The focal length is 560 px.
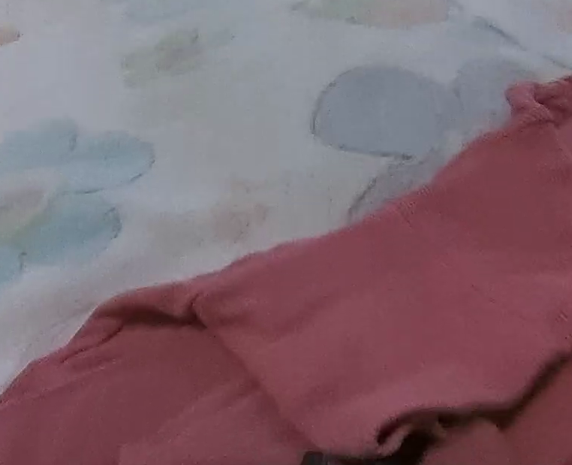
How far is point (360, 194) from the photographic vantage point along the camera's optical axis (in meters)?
0.266

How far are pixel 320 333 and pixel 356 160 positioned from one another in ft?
0.383

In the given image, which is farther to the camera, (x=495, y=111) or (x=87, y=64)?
(x=87, y=64)

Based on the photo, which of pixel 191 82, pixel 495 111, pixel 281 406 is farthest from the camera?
pixel 191 82

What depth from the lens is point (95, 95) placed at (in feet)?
1.130

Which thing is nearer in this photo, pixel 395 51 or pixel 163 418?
pixel 163 418

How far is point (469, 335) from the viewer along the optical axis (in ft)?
0.599

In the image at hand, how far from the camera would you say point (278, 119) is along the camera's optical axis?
30.6cm

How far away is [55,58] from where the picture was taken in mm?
389

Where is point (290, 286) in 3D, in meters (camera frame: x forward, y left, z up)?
(0.211, -0.002, -0.020)

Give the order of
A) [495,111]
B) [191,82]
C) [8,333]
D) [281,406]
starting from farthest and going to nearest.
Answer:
[191,82] > [495,111] > [8,333] > [281,406]

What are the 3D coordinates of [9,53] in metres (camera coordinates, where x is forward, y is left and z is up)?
(0.411, 0.231, 0.156)

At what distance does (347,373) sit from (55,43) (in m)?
0.370

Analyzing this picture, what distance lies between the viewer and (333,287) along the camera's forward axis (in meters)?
0.207

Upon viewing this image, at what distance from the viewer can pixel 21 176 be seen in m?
0.299

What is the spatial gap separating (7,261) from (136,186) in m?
0.076

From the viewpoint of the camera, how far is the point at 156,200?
0.274m

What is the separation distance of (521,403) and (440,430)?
3.2cm

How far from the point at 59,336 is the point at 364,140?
177mm

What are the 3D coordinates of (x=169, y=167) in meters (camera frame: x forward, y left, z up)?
(0.290, 0.061, 0.035)

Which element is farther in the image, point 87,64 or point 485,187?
point 87,64

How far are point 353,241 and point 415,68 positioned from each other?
0.496 ft

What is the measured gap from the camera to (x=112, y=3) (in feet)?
1.443
